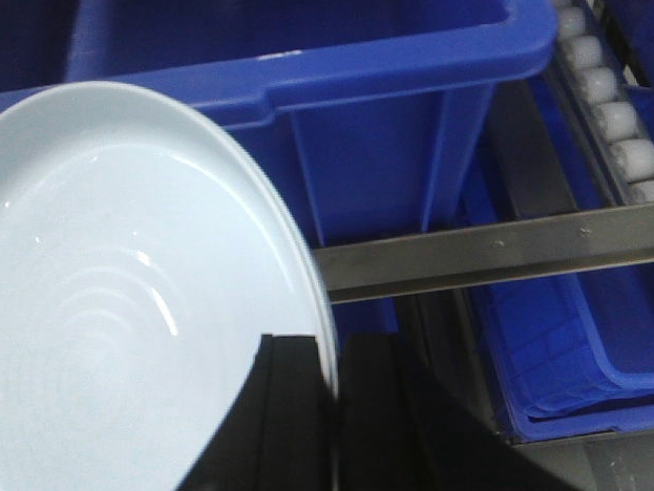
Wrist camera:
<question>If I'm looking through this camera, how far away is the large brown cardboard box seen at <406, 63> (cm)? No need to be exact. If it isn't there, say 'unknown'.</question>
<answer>unknown</answer>
